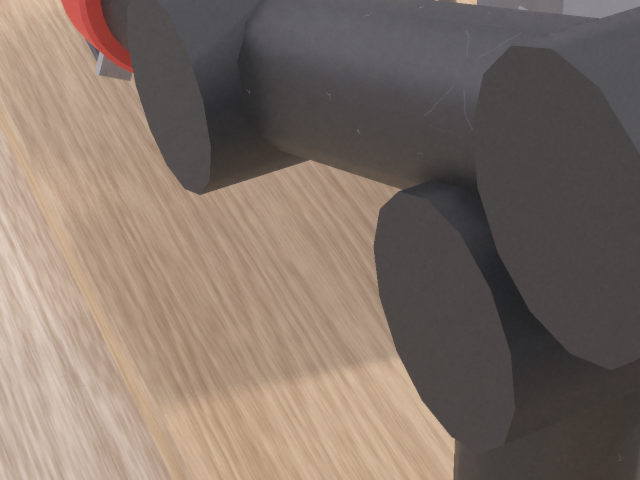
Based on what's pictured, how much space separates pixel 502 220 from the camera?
1.298ft

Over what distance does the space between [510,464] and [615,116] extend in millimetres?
176

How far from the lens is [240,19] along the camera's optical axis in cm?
55.7

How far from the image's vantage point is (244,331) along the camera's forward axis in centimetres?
75.0

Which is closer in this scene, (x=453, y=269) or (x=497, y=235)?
(x=497, y=235)

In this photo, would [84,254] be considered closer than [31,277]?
Yes

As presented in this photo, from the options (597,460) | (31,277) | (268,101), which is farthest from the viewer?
(31,277)

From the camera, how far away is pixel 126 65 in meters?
0.710

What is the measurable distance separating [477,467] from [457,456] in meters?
0.019

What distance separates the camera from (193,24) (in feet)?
1.812

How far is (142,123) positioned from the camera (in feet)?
2.938

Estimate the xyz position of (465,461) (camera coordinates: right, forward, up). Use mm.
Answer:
(47, 500, -72)

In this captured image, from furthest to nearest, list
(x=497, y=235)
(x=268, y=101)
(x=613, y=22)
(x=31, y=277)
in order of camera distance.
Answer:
(x=31, y=277)
(x=268, y=101)
(x=497, y=235)
(x=613, y=22)

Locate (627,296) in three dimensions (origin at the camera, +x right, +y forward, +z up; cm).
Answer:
(7.0, 35.1, -1.3)

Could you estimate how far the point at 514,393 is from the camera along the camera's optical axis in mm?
421

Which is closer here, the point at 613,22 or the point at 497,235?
the point at 613,22

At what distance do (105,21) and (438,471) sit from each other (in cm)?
24.9

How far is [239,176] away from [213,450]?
160 millimetres

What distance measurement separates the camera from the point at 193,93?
554 mm

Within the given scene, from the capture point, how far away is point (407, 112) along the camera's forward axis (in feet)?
1.475

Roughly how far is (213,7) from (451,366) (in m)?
0.177

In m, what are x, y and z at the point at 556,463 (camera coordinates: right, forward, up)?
(0.072, 0.473, -0.068)

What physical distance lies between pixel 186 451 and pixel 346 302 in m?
0.123
